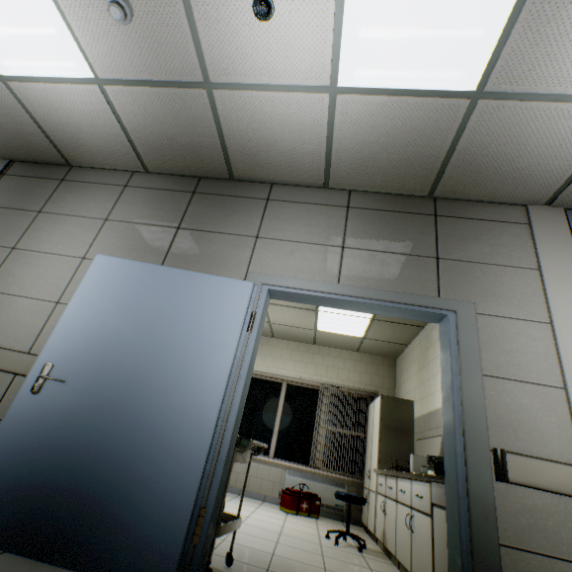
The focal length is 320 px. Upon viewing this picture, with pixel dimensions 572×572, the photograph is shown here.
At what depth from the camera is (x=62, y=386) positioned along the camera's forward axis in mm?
2217

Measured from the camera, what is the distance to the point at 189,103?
2.69 m

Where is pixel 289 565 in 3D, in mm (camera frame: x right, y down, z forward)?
(29, 2498, 2834)

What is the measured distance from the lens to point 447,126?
2487 millimetres

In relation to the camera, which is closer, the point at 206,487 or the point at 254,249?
the point at 206,487

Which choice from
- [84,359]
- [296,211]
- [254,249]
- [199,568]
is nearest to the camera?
[199,568]

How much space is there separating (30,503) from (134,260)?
1.91 meters

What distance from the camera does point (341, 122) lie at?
2.61 metres

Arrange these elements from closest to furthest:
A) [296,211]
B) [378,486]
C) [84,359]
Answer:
[84,359] < [296,211] < [378,486]

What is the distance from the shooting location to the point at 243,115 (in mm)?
2697

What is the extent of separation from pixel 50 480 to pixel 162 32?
3125mm

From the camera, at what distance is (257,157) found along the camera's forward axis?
10.1 feet

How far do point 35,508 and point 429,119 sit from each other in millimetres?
3766

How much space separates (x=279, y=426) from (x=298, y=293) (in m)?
5.21

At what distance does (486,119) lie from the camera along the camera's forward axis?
2385 mm

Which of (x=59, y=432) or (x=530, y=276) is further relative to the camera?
(x=530, y=276)

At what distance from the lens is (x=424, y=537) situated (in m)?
2.88

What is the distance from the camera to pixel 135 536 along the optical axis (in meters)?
1.84

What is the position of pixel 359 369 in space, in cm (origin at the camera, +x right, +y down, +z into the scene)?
(166, 192, 730)

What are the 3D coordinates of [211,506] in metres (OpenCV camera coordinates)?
(-0.48, 1.40, 2.00)

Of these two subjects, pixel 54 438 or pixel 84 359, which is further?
pixel 84 359

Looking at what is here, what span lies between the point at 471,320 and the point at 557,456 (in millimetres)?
963

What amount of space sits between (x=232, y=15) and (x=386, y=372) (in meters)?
6.91
